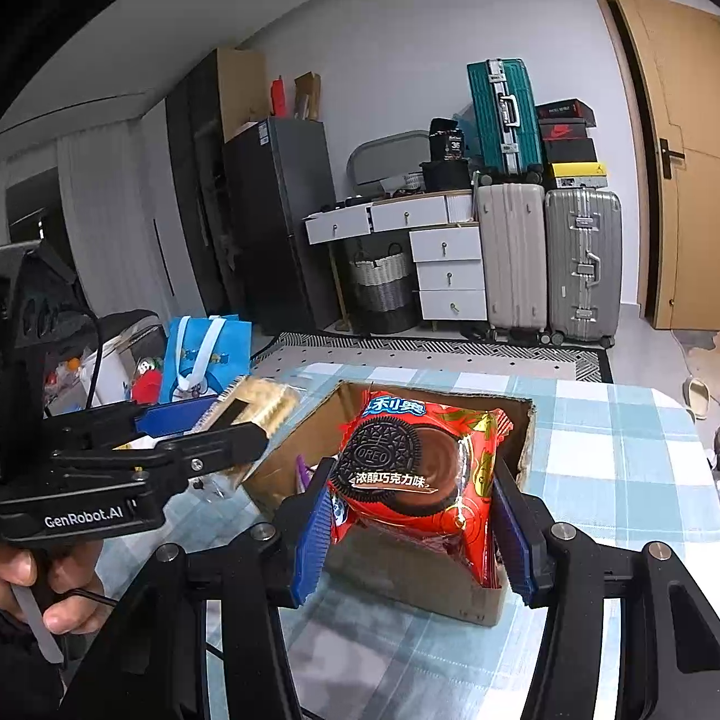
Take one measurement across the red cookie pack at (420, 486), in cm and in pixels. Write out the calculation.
Real span: about 5.0 cm
Edge pixels: (333, 473), (490, 498)
Span in the image = sqrt((490 - 333)^2 + (498 - 473)^2) = 159 px
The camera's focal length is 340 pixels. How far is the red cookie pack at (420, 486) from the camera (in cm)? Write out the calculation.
Depth = focal length * real span / span in the image = 340 * 5.0 / 159 = 10.7 cm
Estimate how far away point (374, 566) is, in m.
0.23
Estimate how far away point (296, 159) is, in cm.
183.2
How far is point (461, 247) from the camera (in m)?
1.73
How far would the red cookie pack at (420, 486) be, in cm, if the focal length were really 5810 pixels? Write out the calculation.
Depth = focal length * real span / span in the image = 5810 * 5.0 / 159 = 182.7 cm
